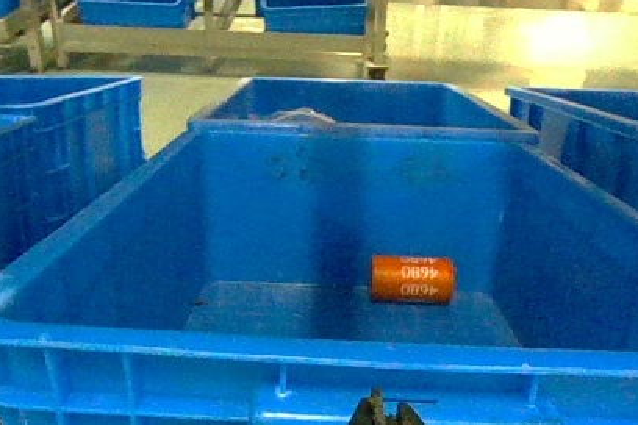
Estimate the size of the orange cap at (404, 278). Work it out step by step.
Physical span ≈ 7.8 cm
Edge pixels: (371, 277), (453, 281)
Span in the image = √((453 - 371)² + (281 - 277)²) = 82 px
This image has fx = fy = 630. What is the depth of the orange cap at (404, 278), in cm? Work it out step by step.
Distance from the camera = focal length × physical span / span in the image = 630 × 7.8 / 82 = 59.9 cm
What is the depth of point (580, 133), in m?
0.747
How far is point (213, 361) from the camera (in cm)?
20.2
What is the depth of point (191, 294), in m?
0.573
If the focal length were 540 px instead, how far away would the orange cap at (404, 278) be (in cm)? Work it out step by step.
Distance from the camera = focal length × physical span / span in the image = 540 × 7.8 / 82 = 51.4 cm
